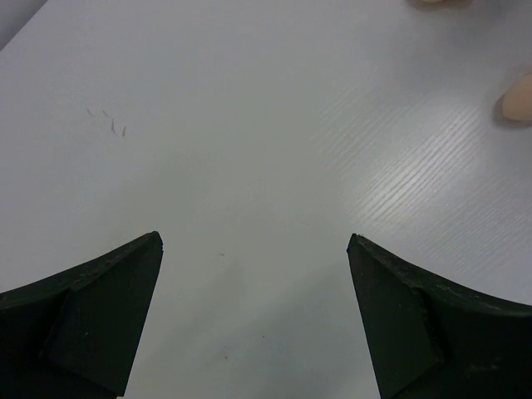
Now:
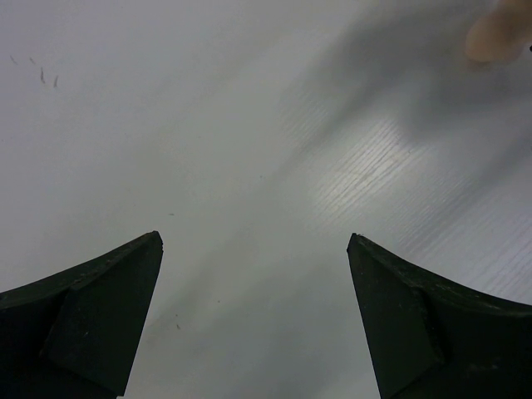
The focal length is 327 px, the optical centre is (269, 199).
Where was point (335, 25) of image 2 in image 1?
[375, 82]
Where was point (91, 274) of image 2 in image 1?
on the gripper
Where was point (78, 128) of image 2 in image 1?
[142, 173]
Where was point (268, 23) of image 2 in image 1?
[312, 80]
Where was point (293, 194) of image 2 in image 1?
[334, 240]
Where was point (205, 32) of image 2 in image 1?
[254, 88]
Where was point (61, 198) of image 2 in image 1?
[126, 234]
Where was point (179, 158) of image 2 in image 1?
[230, 203]
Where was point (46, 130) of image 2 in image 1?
[115, 173]
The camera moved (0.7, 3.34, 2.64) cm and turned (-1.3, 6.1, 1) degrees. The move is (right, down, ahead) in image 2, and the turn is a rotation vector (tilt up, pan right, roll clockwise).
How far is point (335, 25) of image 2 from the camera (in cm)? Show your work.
Same point in image 1: (375, 82)
Lens distortion: small
Corrected for the turn = (375, 82) rotated by (1.3, -6.1, -1) degrees = (336, 75)
Shift in y = 75 - 25 = 50 px
Pixels from centre = 75 - 199 = -124 px
Depth = (focal length * move down - pixels from centre * move ahead) / shift = (327 * 3.34 - (-124) * 2.64) / 50 = (1092.18 - (-327.36)) / 50 = 1419.54 / 50 = 28.4 cm
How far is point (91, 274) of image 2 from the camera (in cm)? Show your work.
Same point in image 1: it moves with the camera, so can't triangulate
Estimated depth ~ 9.4 cm
